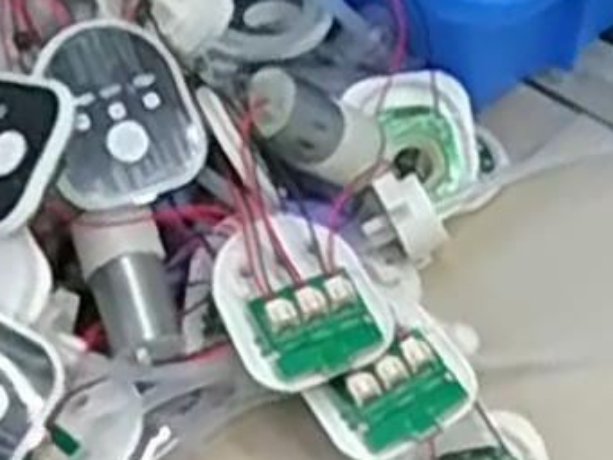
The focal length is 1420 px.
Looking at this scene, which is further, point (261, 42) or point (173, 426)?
point (261, 42)

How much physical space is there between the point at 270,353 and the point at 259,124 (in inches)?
2.99

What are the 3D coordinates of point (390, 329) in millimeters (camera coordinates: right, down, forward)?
(27, 31, 451)

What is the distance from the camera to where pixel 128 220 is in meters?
0.445

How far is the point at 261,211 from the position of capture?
468 mm

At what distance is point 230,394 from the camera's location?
45.8cm

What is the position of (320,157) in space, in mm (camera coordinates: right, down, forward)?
(5, -25, 486)

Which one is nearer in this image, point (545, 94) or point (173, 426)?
point (173, 426)

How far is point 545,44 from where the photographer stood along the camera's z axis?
57.0 cm

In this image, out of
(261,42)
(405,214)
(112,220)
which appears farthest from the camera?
(261,42)

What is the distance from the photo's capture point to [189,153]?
46.4 cm

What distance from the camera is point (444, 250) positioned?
0.529 metres

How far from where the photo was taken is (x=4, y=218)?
0.404 meters

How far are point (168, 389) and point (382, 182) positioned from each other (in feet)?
0.355

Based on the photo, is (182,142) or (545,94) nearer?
(182,142)

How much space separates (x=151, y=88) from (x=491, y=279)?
0.476 feet

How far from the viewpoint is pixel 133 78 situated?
1.492 ft

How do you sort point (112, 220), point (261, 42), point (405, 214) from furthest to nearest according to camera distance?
point (261, 42) → point (405, 214) → point (112, 220)

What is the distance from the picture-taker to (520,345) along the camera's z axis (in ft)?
1.609

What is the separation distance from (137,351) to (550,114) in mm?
234

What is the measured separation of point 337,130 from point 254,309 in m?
0.076

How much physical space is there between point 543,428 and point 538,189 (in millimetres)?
112

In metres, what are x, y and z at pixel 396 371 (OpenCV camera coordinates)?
(0.028, 0.044, 0.446)
